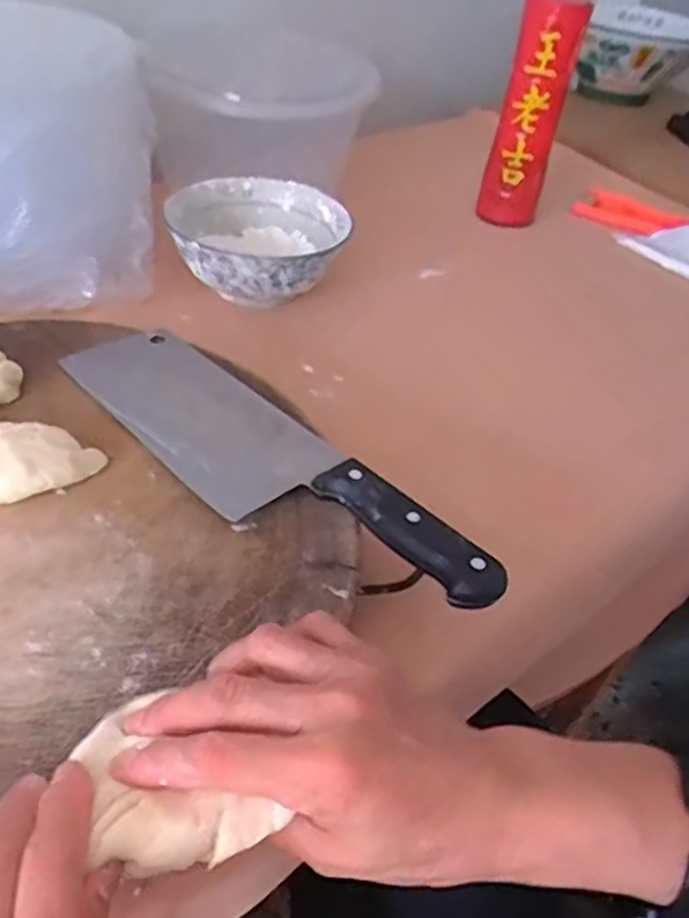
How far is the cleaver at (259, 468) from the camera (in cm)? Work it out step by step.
Opposite edges: (93, 345), (474, 608)
Actual span ≈ 25.3 cm
Span in the image = sqrt((474 - 93)^2 + (608 - 345)^2) = 463 px
Focal length ≈ 760 px
Depth = focal length * actual span / span in the image = 760 * 25.3 / 463 = 41.5 cm
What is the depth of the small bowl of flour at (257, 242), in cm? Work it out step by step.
Opposite edges: (165, 226), (353, 226)
Actual span ≈ 15.5 cm
Span in the image = 353 - 165 = 188 px
Depth = focal length * actual span / span in the image = 760 * 15.5 / 188 = 62.7 cm
